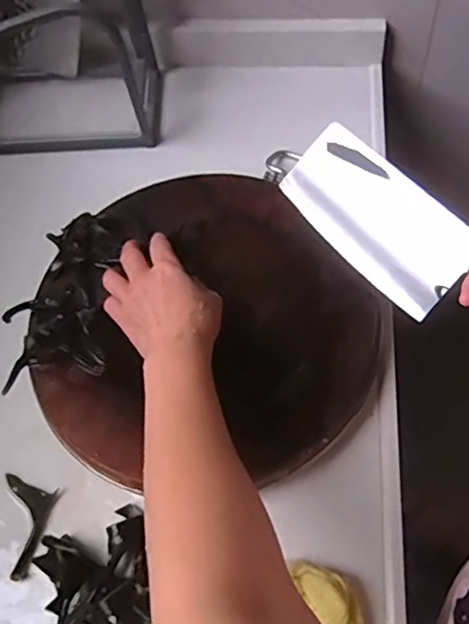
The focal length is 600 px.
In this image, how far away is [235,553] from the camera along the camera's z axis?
0.953 feet

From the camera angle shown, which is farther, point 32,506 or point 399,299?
point 32,506

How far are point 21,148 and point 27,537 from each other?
43.6cm

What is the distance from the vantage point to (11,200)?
722mm

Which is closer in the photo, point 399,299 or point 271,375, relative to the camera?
point 399,299

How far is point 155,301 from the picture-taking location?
467 millimetres

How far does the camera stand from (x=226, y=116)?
0.698 m

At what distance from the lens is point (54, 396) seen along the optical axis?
0.506m

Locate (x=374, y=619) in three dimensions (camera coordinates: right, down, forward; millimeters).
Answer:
(109, 240, 445)

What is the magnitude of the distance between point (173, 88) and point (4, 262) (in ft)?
0.937

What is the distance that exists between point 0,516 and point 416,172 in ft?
2.479

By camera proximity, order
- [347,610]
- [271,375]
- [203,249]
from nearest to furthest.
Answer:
[347,610] < [271,375] < [203,249]

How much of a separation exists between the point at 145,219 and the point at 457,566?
40.51 inches

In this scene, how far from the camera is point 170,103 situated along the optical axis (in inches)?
27.94

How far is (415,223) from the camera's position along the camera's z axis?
0.442 meters

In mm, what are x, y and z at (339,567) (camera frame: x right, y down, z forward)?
(85, 207, 466)

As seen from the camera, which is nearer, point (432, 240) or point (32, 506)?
point (432, 240)

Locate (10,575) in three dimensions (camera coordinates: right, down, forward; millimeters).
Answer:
(-176, 209, 477)

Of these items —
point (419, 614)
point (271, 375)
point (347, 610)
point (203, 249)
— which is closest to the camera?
point (347, 610)

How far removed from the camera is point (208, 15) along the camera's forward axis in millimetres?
691

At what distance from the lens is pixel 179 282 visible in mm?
473

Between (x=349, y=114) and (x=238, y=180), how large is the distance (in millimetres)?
214
